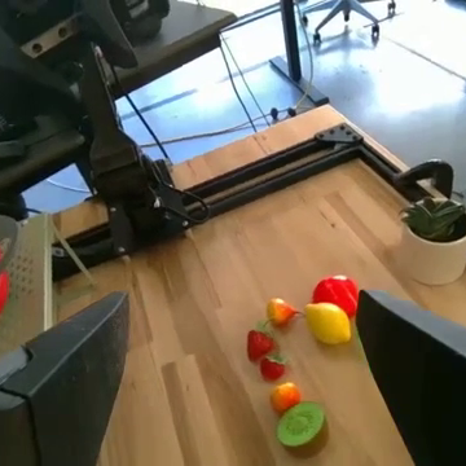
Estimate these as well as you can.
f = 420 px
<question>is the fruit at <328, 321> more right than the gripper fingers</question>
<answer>Yes.</answer>
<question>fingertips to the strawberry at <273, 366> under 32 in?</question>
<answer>Yes.</answer>
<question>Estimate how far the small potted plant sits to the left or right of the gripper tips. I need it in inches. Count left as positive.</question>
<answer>-9.6</answer>
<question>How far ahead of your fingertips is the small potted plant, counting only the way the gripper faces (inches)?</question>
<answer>13.5</answer>
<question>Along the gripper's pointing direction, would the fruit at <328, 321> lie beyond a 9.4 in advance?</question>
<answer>Yes.</answer>
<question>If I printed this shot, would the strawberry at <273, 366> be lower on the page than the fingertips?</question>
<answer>Yes.</answer>
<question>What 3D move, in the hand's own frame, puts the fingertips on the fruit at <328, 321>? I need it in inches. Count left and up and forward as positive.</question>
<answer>-4.7, -7.9, 12.0</answer>
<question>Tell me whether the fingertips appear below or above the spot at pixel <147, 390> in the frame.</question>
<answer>Above.</answer>
